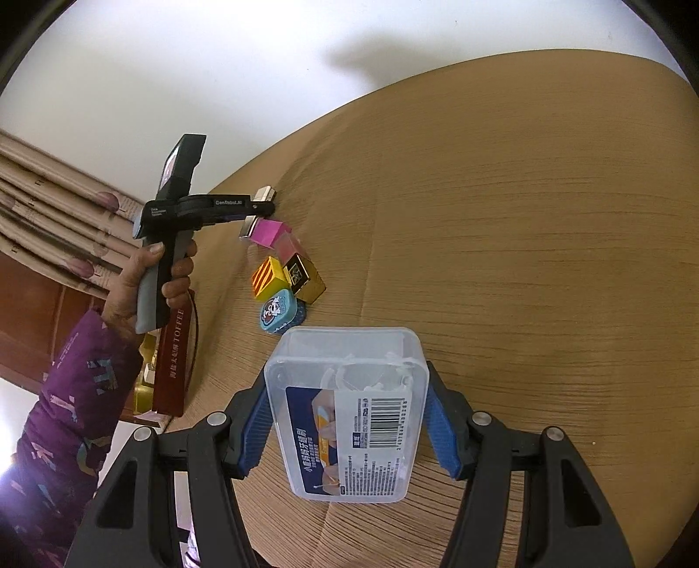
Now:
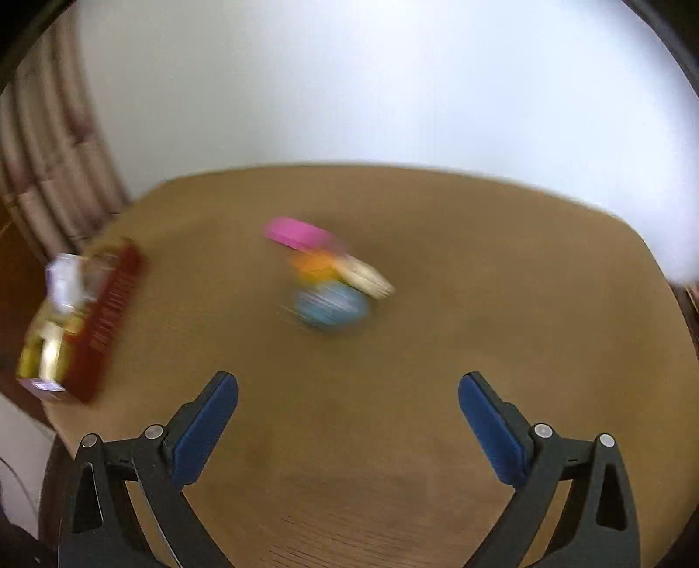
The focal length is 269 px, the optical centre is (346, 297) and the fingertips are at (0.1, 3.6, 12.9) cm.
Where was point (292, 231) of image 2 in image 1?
[263, 235]
